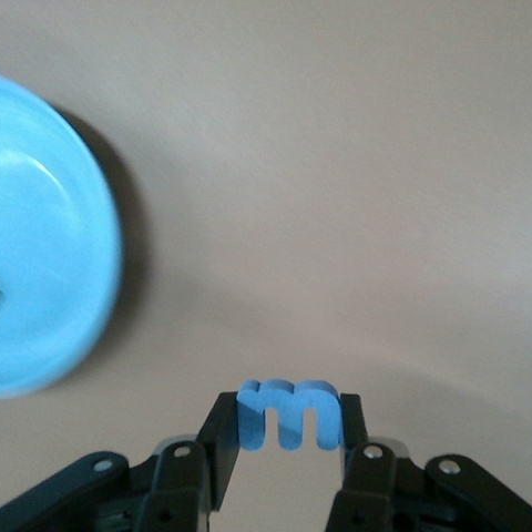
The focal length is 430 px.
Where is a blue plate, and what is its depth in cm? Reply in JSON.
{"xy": [37, 213], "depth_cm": 27.7}
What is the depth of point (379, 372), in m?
0.270
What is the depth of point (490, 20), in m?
0.244
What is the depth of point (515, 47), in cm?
24.4
